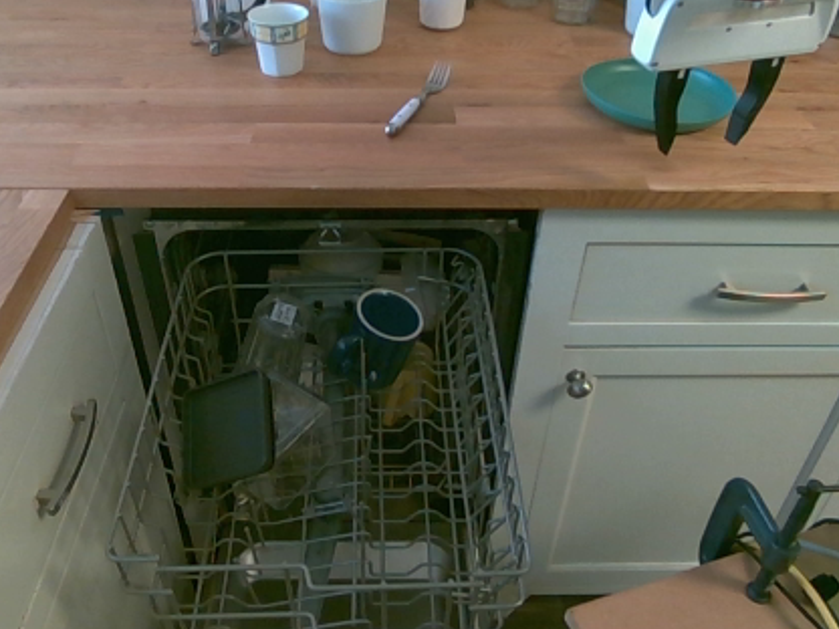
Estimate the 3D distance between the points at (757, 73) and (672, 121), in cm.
9.7
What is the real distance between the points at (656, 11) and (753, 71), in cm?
15.5
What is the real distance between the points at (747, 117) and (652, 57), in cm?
15.7
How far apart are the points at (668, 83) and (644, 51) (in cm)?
5.5
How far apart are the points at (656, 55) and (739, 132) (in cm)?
16.5
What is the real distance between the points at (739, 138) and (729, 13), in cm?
15.2
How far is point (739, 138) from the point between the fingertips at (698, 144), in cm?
4.2
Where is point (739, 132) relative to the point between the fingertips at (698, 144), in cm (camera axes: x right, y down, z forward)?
4.1, -1.2, -0.2
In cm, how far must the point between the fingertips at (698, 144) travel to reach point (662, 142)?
5.0
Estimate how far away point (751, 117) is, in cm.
80.8
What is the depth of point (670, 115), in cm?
77.8
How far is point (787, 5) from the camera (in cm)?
73.3
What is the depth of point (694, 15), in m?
0.712
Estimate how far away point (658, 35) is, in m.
0.711
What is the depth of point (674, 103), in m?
0.771
